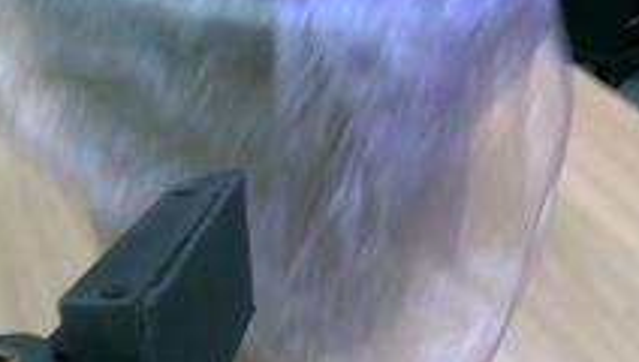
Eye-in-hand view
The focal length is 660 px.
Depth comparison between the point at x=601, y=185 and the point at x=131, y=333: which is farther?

The point at x=601, y=185 is deeper.

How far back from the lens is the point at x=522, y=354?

It's 13.1 inches away.

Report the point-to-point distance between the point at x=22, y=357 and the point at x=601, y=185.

Somewhere around 17.2 inches.

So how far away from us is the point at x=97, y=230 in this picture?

Around 14.5 inches.

